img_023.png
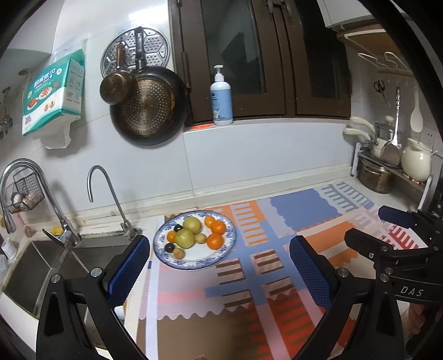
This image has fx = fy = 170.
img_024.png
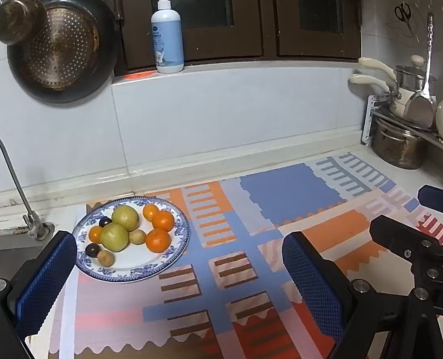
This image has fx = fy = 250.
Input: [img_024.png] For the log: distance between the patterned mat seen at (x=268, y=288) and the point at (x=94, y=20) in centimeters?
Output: 50.3cm
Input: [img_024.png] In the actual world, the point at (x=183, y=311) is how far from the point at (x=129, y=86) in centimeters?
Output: 40.5cm
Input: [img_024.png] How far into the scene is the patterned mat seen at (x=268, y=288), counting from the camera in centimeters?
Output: 33.2cm
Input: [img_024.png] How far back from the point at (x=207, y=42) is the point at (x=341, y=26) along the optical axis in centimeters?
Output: 9.4cm
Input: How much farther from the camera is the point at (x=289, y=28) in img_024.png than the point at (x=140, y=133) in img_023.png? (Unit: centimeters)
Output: 15.2cm
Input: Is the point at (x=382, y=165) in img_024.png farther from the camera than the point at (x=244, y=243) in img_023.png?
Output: Yep
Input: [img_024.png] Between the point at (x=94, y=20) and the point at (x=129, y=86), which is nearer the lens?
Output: The point at (x=94, y=20)
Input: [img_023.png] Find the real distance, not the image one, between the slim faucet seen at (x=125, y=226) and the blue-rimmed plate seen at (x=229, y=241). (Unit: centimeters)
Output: 30.8cm
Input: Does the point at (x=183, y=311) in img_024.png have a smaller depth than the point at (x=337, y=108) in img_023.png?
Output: Yep
